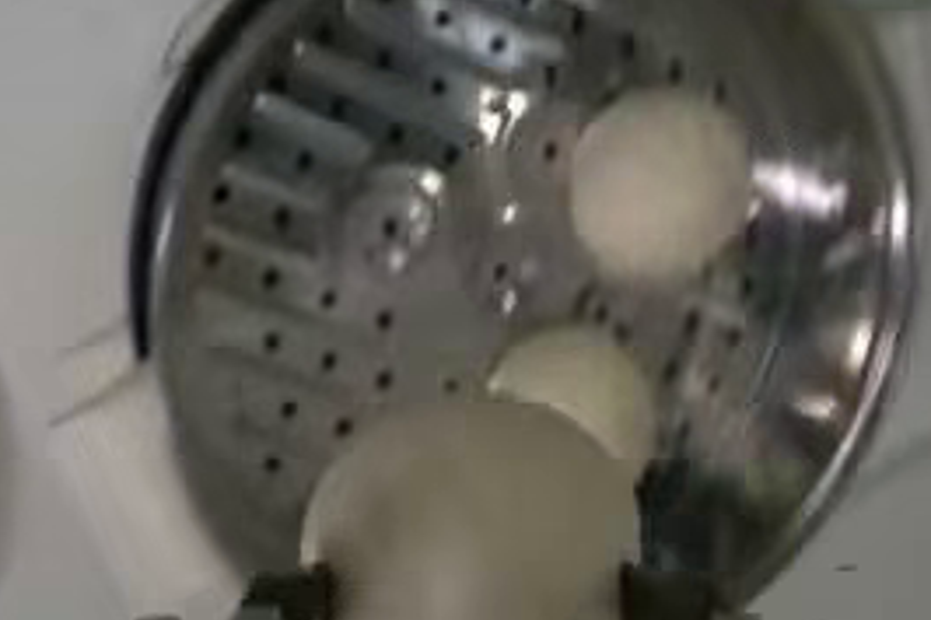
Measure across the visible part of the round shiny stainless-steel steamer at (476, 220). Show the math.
True size ≈ 29.2 cm
Edge pixels: (144, 201), (912, 246)
Size in pixels = sqrt((912 - 144)^2 + (246 - 201)^2) = 769 px
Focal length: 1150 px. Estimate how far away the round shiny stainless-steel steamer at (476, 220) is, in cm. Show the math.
Distance = focal length * true size / size in pixels = 1150 * 29.2 / 769 = 43.7 cm
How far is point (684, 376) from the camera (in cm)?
50.3
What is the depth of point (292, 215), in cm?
43.2
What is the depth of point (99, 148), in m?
0.542
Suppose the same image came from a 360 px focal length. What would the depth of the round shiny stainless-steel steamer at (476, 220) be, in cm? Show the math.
Distance = focal length * true size / size in pixels = 360 * 29.2 / 769 = 13.7 cm
